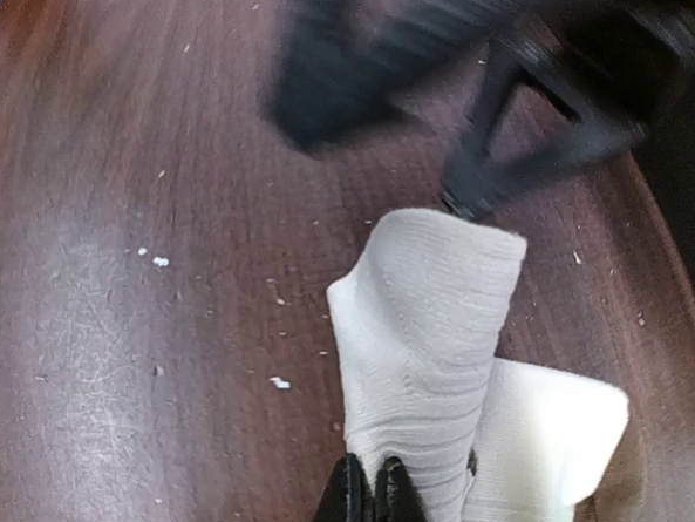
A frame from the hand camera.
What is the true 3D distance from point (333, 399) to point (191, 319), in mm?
46mm

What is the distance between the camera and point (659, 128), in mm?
181mm

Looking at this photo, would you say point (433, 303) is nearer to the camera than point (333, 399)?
yes

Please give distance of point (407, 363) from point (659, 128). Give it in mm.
227mm

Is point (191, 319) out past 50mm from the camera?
yes

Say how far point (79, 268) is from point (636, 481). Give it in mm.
221mm

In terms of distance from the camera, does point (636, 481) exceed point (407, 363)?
yes

